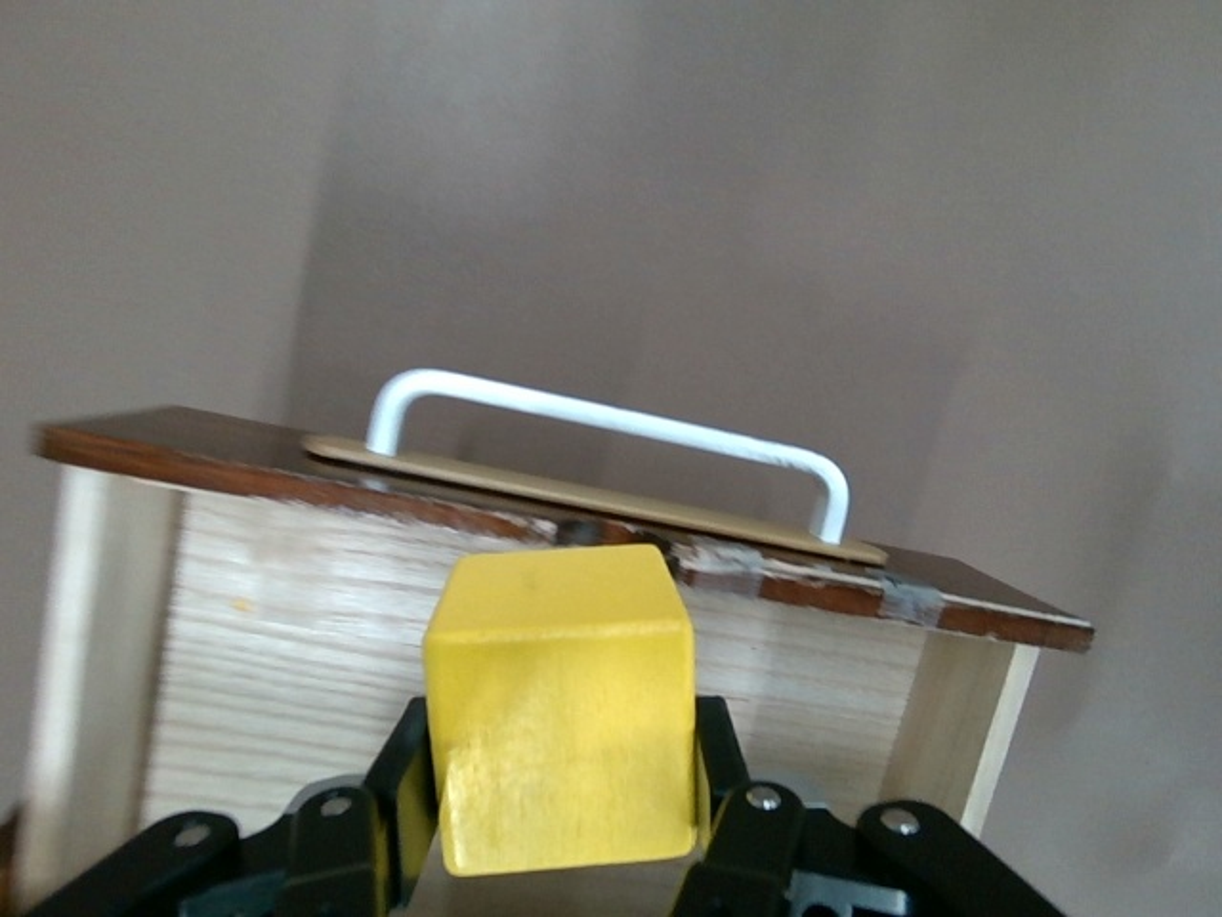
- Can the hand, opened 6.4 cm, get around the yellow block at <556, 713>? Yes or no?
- Yes
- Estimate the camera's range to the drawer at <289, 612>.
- 27.6 cm
